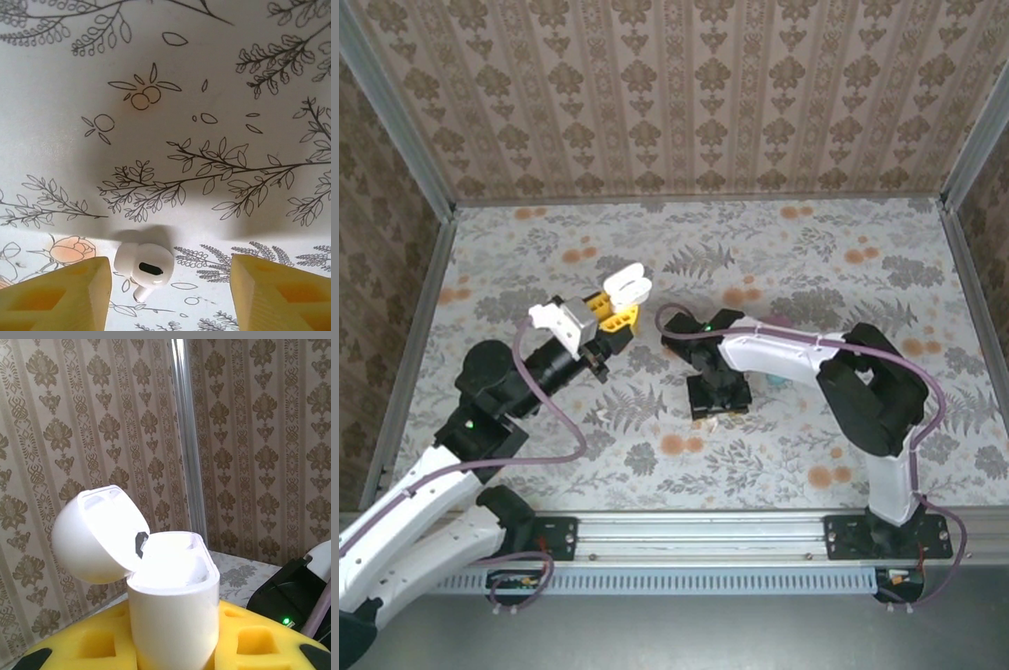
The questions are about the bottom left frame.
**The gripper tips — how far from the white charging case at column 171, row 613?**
0.039 m

